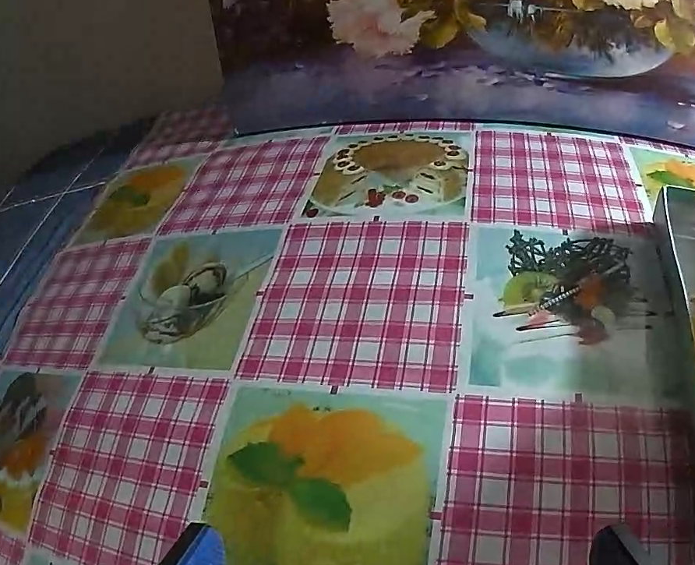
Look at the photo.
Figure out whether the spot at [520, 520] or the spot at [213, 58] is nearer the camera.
spot at [520, 520]
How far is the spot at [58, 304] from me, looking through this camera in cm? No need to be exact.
36
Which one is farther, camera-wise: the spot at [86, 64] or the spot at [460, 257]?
spot at [86, 64]
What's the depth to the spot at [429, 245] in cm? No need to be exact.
30
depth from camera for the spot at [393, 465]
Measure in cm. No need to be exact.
21
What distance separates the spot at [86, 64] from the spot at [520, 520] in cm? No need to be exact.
72
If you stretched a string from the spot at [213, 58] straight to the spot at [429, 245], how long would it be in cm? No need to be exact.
40
